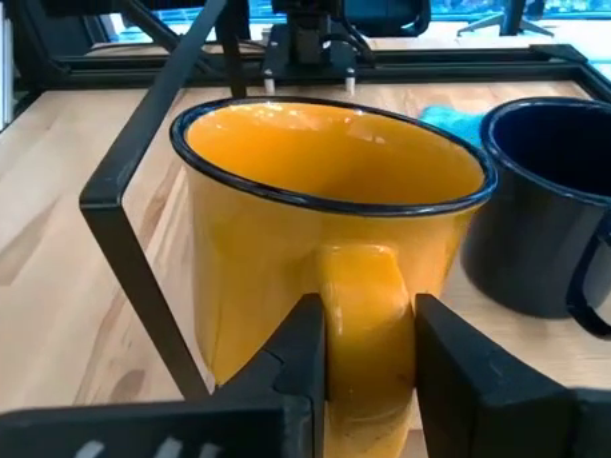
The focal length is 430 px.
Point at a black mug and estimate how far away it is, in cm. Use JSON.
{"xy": [588, 200], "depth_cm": 18.2}
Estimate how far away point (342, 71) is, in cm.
56.6
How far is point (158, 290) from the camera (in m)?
0.128
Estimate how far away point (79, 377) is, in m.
0.266
